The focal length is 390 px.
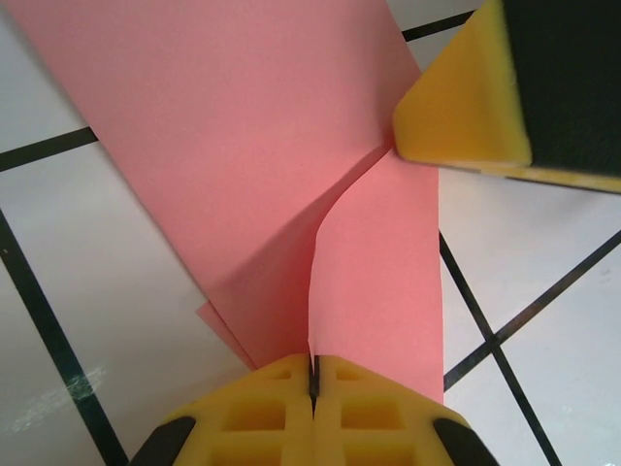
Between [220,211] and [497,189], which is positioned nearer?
[220,211]

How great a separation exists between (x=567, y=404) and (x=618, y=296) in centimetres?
4.8

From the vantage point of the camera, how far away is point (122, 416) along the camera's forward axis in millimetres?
82

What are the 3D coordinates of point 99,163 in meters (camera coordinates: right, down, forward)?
(-0.049, -0.017, 0.089)

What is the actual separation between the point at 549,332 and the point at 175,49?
14.3 cm

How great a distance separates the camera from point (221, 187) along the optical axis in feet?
0.32

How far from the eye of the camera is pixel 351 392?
72mm

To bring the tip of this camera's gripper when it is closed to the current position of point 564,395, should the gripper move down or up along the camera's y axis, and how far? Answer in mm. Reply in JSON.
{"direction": "down", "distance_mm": 18}

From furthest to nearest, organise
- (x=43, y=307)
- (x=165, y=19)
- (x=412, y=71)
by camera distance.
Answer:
1. (x=412, y=71)
2. (x=165, y=19)
3. (x=43, y=307)

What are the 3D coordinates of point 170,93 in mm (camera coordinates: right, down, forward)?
(-36, -36, 98)

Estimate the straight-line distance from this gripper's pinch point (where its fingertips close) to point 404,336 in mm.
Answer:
29

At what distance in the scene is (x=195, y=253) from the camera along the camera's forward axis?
0.09 m

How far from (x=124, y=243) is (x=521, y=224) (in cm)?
12.3

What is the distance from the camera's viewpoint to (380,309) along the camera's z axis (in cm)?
10.5

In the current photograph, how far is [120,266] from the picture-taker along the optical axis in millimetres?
87

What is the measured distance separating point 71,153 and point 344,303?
0.08 metres

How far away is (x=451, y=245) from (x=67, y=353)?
0.10m

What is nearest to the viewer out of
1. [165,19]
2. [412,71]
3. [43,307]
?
[43,307]

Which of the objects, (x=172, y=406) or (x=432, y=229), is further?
(x=432, y=229)

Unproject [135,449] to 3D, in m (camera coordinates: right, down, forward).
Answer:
(-0.037, 0.046, 0.081)

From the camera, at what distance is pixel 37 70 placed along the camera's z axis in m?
0.09

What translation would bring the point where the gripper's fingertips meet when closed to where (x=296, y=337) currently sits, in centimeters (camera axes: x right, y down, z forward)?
(-0.5, -0.8, 0.4)

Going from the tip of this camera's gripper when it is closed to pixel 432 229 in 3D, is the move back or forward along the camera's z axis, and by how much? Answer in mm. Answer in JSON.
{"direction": "forward", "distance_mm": 23}

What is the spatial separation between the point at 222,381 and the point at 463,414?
70 millimetres

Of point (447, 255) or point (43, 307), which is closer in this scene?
point (43, 307)

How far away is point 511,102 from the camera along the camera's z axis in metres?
0.07

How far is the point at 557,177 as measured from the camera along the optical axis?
81 mm
